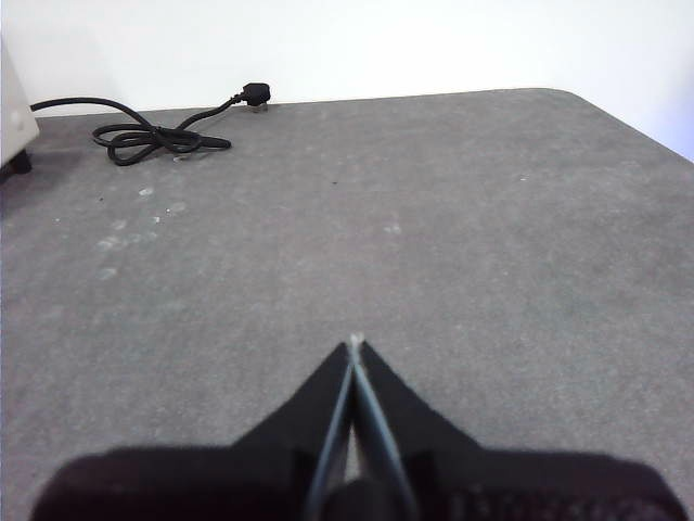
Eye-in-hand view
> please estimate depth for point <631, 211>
Close to 433 millimetres.
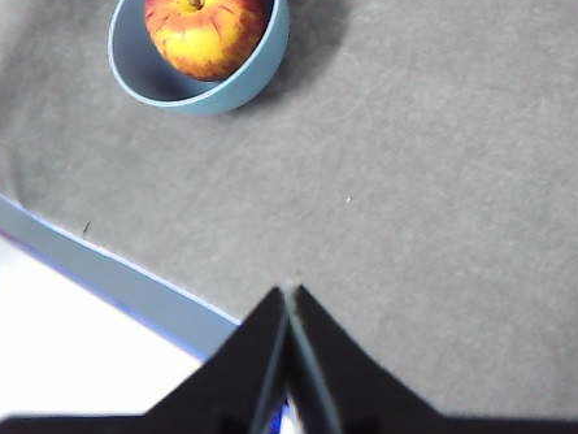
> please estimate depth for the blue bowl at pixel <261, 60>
Close to 338 millimetres.
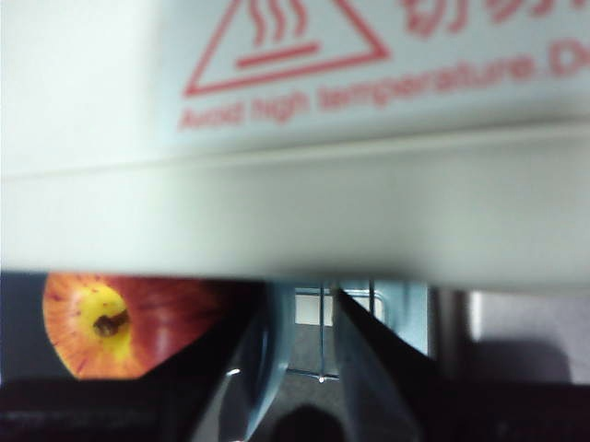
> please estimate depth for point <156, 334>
Close to 119 millimetres.
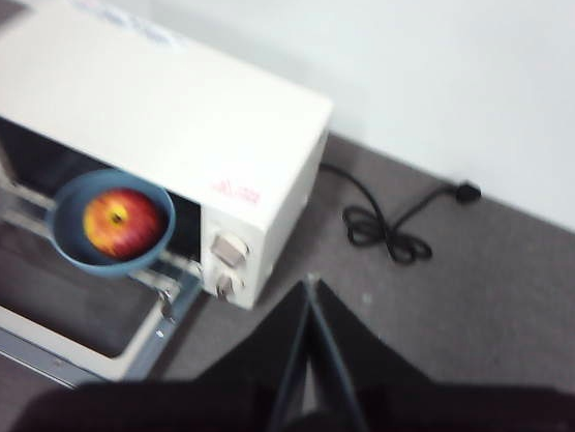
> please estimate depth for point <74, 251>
Close to 483 millimetres.
